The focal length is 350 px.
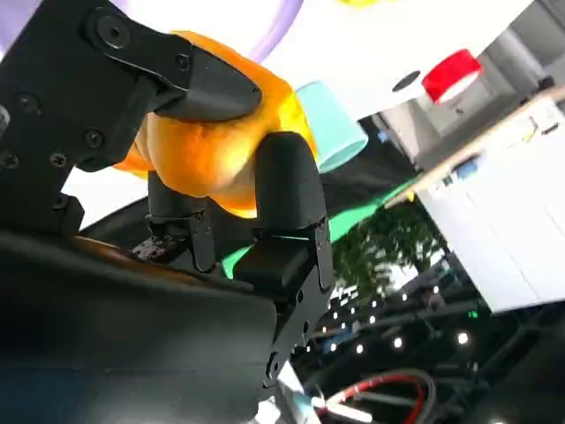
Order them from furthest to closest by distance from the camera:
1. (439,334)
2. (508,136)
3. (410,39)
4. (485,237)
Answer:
(439,334), (485,237), (508,136), (410,39)

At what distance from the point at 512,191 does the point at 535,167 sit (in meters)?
0.20

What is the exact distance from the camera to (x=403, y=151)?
1159 mm

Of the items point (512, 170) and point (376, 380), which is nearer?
point (512, 170)

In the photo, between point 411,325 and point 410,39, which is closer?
point 410,39

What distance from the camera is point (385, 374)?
14.222 ft

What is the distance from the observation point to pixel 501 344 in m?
3.62

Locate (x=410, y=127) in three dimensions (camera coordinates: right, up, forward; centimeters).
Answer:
(79.6, 55.0, 215.6)

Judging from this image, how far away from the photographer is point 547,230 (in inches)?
86.97

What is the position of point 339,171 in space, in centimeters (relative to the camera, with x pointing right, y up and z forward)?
(16.5, 12.7, 100.6)

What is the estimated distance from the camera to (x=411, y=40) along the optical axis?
46.7cm

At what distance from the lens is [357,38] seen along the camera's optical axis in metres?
0.39

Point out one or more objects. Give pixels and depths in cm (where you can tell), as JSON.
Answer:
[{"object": "orange bread", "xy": [207, 150]}, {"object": "teal mug", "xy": [331, 128], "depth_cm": 41.7}, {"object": "plate", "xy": [278, 30], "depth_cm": 27.7}]

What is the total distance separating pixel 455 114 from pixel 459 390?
9.929 feet

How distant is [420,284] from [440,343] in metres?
0.71

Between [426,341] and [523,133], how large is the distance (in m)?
3.05

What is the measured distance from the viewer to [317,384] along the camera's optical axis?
5035mm

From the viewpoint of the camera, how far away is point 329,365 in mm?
4948
